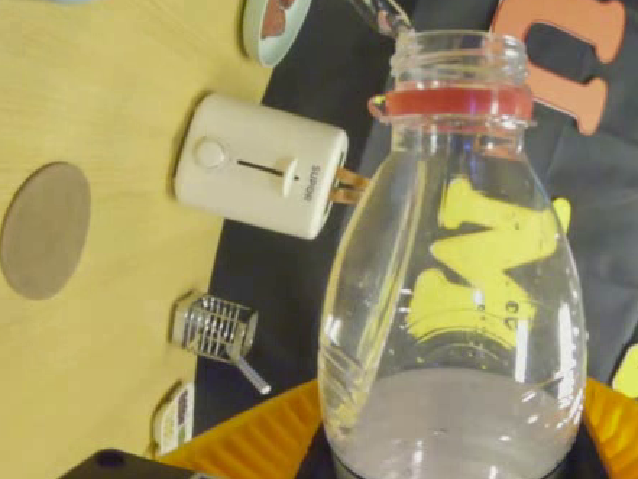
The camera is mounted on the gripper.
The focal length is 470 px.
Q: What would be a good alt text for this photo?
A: A clear open bottle with a red ring around its neck, close to the camera, with a wooden table and large colourful letters on a dark surface behind it.
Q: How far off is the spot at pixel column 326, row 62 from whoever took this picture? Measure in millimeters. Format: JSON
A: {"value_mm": 774}
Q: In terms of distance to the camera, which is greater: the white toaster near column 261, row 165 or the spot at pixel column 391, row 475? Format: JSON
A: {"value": "white toaster near column 261, row 165"}
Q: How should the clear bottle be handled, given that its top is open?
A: Hold it gently around the body and keep it upright so that anything inside doesn't spill.
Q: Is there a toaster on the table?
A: Yes, there is a cream toaster on the table.
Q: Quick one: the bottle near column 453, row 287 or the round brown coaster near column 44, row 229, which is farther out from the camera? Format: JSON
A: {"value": "round brown coaster"}
